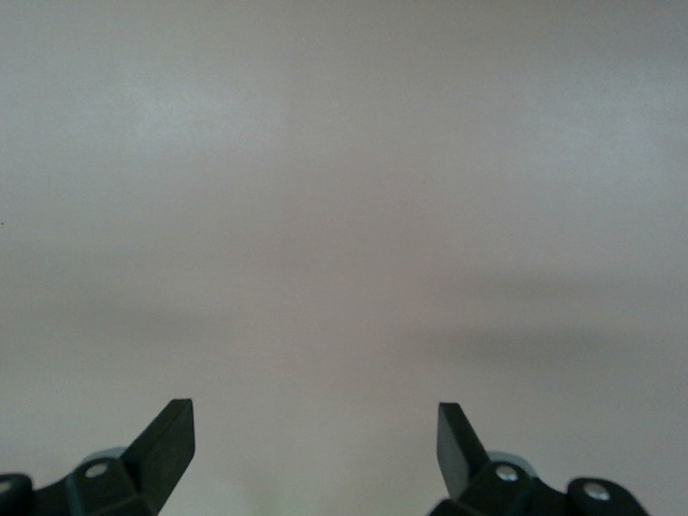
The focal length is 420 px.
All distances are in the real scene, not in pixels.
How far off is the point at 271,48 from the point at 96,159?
265 mm

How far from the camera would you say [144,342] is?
22.69 inches

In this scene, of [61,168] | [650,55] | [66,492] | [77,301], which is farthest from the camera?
[77,301]

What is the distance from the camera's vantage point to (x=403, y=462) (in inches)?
23.37

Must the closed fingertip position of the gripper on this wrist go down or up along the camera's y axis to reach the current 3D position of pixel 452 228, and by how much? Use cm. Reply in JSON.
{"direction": "up", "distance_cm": 9.9}

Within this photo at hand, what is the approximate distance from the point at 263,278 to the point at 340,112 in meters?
0.233

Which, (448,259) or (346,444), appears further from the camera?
(346,444)

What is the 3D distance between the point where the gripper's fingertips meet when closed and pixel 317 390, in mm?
434

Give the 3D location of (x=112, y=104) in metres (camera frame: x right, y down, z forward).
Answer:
(-0.293, -0.194, 0.515)

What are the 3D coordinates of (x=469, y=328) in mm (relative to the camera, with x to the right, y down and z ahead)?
(162, 91, 551)

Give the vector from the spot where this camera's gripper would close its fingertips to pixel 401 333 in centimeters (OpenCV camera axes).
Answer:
(8.4, 3.9, 39.3)

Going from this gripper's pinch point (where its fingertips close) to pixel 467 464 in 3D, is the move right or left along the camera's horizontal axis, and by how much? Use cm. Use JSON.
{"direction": "right", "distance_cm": 4.4}

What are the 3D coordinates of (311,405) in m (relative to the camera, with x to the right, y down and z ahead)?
(-0.050, 0.205, 0.584)

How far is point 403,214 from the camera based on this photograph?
526 millimetres

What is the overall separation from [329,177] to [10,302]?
0.479 m

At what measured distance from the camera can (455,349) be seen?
1.828 feet

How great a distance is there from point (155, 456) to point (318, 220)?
1.401 feet

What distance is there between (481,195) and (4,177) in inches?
24.24

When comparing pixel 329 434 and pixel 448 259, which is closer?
pixel 448 259

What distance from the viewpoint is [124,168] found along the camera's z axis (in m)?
0.530

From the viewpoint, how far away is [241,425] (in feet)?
1.952

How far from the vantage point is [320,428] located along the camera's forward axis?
590 millimetres

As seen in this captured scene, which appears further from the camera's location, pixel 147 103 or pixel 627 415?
pixel 627 415

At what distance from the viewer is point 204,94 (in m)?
0.508

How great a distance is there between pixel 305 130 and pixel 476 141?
209 mm

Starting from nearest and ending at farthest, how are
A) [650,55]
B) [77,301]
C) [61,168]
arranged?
[650,55]
[61,168]
[77,301]

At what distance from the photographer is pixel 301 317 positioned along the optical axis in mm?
559
